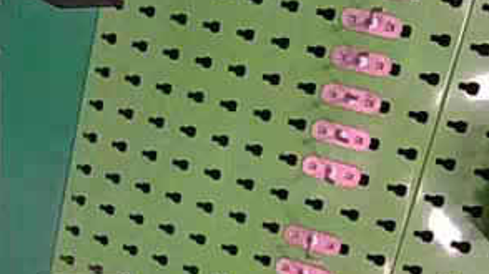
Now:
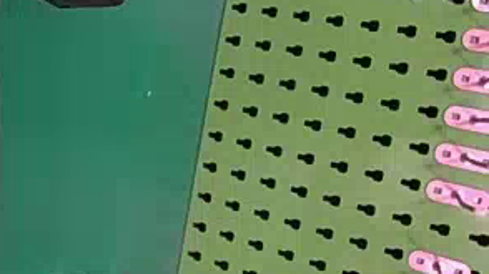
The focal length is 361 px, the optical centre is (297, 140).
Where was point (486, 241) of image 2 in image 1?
[355, 216]
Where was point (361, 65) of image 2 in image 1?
[247, 38]
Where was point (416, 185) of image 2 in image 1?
[293, 160]
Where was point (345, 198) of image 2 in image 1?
[224, 173]
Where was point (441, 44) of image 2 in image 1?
[321, 20]
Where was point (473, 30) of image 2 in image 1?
[350, 10]
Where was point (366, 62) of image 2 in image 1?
[252, 35]
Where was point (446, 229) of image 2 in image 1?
[320, 204]
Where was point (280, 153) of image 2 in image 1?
[164, 125]
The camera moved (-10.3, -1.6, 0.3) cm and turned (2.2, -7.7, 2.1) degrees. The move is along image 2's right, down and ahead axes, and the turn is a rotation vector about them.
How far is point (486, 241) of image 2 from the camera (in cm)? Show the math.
Same point in image 1: (355, 216)
Lens distortion: small
With the camera's turn undone = (355, 216) rotated by (-2.2, 7.7, -2.1) degrees = (410, 230)
Parallax in x = 410 − 486 = -76 px
Pixels from centre = 410 − 297 = 113 px
Depth = (focal length × move right − pixels from centre × move ahead) ÷ parallax = (361 × (-10.3) − 113 × 0.3) ÷ (-76) = (-3718.3 − 33.9) ÷ (-76) = -3752.2 ÷ (-76) = 49.4 cm
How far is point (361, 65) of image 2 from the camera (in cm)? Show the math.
Same point in image 1: (247, 38)
Lens distortion: small
With the camera's turn undone = (247, 38) rotated by (-2.2, 7.7, -2.1) degrees = (293, 55)
Parallax in x = 293 − 361 = -68 px
Pixels from centre = 293 − 297 = -4 px
Depth = (focal length × move right − pixels from centre × move ahead) ÷ parallax = (361 × (-10.3) − (-4) × 0.3) ÷ (-68) = (-3718.3 − (-1.2)) ÷ (-68) = -3717.1 ÷ (-68) = 54.7 cm
